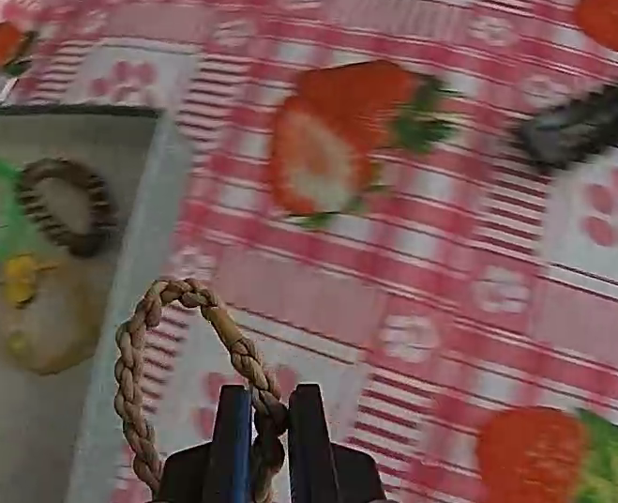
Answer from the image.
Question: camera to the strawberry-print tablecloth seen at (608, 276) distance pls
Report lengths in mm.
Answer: 208 millimetres or so.

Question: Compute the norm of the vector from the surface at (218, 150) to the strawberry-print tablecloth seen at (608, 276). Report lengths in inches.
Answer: Estimated: 7.0 inches.

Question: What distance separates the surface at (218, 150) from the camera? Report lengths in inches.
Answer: Roughly 10.3 inches from the viewpoint.

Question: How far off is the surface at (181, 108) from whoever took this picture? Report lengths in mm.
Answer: It's about 273 millimetres away.

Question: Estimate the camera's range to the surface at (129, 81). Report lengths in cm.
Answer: I'd say 28.6 centimetres.

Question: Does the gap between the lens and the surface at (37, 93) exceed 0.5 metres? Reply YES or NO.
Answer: NO.

